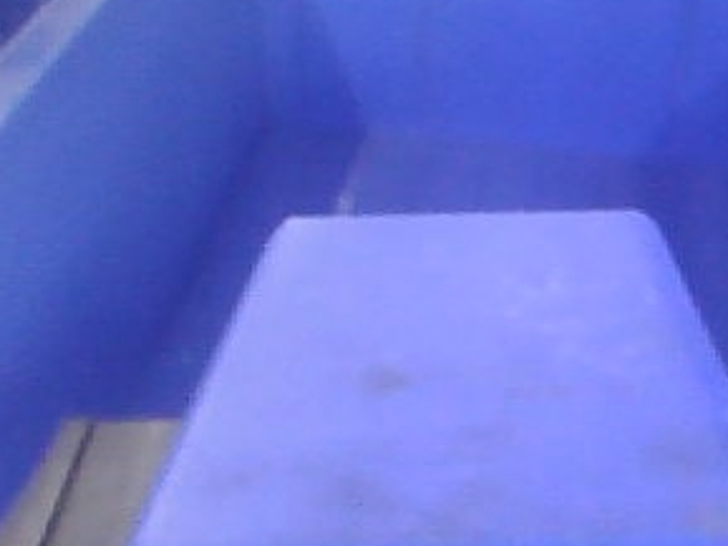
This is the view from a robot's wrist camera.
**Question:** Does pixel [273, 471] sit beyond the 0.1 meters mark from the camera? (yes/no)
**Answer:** No.

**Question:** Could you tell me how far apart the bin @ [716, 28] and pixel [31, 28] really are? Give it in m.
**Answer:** About 0.350 meters.

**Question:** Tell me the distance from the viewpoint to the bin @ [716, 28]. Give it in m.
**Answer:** About 0.624 meters.

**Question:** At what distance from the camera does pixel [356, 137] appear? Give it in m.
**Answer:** About 0.686 meters.

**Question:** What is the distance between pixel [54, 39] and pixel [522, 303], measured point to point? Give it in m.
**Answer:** About 0.375 meters.

